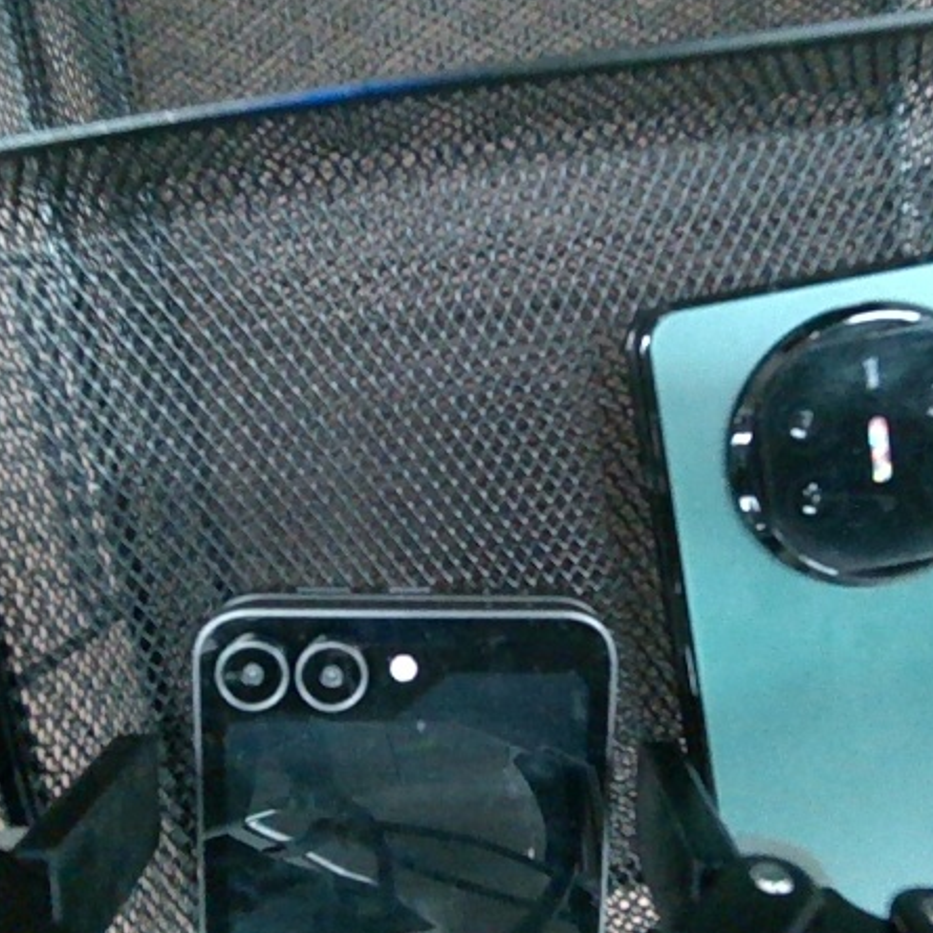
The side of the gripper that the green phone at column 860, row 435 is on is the right.
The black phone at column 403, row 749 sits 21 mm from the gripper's fingertips.
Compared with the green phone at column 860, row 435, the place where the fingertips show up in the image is lower.
